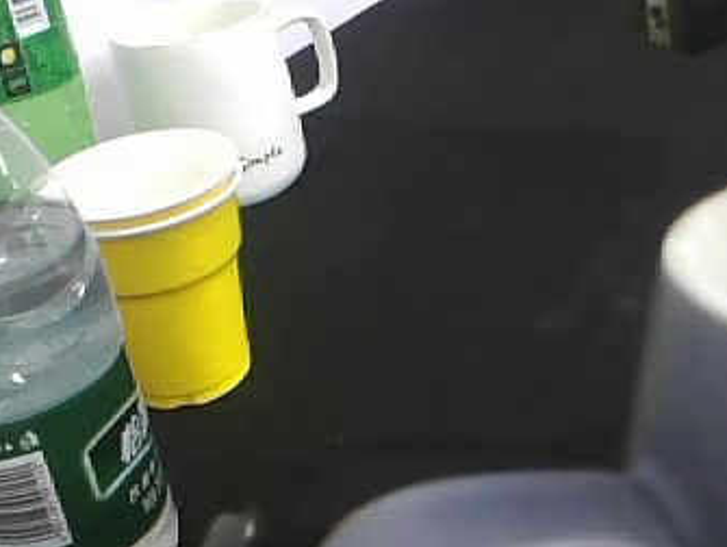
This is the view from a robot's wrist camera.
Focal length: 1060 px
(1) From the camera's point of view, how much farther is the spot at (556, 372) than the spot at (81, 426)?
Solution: 11.2 centimetres.
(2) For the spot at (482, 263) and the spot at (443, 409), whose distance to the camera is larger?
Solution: The spot at (482, 263).
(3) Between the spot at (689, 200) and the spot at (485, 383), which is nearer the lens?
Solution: The spot at (485, 383).
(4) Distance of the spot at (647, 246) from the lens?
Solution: 44.5 centimetres.
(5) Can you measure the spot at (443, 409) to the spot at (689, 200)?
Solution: 17.5 centimetres.
